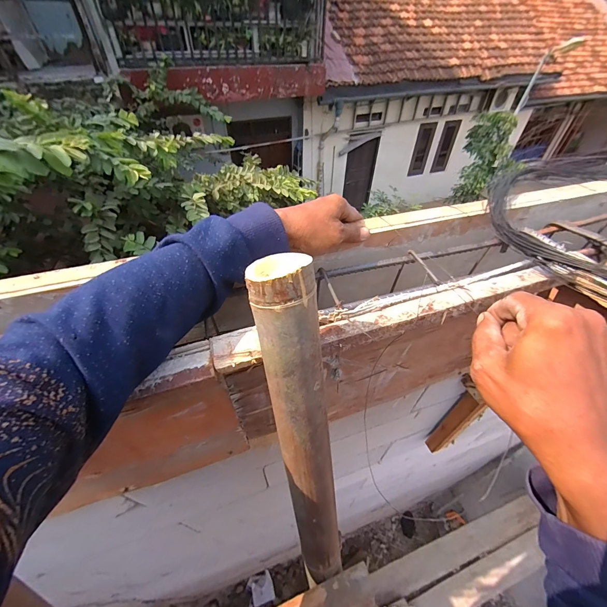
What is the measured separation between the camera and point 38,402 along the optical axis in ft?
0.585

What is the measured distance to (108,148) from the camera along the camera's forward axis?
181.4 centimetres

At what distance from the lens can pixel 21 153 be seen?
1062 millimetres

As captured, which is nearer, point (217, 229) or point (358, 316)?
point (217, 229)

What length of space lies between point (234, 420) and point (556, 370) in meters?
0.364

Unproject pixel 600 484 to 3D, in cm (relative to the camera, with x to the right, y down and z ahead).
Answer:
(17.3, 10.5, 16.8)

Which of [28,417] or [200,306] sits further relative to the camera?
[200,306]

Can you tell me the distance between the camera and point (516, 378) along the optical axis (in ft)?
0.639

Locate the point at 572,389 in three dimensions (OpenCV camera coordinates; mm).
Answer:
(164, 53, 176)

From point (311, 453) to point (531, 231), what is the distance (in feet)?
1.467

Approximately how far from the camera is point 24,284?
0.325 metres

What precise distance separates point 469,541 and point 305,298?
2.194 meters

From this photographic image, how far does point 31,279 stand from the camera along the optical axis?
32.7 centimetres

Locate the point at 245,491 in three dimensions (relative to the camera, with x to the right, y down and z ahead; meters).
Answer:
(-0.145, 0.468, 0.719)

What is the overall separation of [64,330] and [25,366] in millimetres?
29

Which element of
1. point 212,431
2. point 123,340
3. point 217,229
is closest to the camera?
point 123,340

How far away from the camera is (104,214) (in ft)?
6.909

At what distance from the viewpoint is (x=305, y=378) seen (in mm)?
246

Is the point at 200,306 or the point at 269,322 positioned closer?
the point at 269,322

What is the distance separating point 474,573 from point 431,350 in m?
1.877

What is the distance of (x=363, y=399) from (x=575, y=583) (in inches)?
11.93

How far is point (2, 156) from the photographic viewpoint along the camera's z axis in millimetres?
1056

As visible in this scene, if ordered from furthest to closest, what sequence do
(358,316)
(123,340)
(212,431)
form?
(212,431) > (358,316) > (123,340)
